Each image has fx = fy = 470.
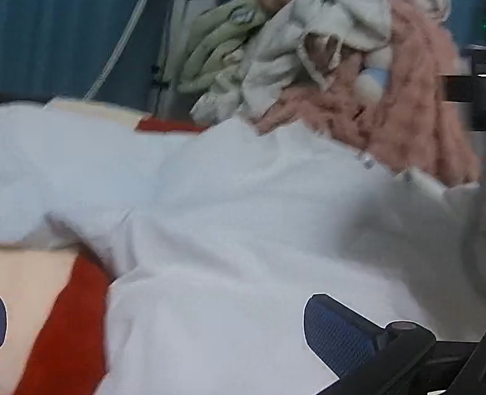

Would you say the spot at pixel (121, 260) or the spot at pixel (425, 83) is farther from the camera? The spot at pixel (425, 83).
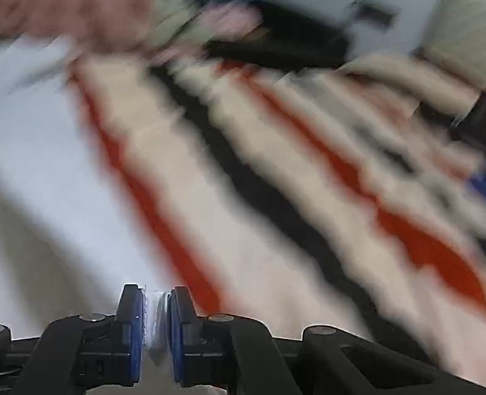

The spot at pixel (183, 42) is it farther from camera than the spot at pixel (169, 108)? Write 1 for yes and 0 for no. 1
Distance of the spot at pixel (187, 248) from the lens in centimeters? 46.0 cm.
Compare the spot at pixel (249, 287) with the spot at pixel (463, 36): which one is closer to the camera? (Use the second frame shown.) The spot at pixel (249, 287).
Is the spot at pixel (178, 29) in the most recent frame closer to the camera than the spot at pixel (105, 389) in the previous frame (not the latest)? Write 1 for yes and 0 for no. 0
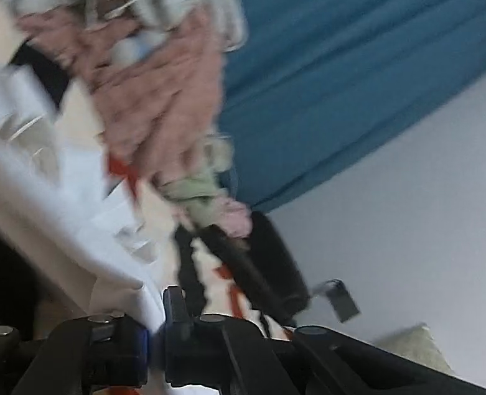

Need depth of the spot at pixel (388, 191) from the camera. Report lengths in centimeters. 215.8 cm.
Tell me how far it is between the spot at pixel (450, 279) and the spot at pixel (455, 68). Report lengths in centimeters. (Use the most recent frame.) 111.9 cm.
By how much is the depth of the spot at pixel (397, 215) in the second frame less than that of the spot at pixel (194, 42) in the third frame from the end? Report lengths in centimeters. 67.0 cm.
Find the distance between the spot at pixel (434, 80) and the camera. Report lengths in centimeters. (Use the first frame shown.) 103.9 cm.
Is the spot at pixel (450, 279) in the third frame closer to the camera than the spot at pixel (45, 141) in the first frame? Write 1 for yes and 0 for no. 0
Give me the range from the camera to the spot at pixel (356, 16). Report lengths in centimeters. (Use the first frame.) 108.0 cm.
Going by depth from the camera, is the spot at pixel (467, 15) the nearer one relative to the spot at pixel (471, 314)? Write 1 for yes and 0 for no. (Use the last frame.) 0
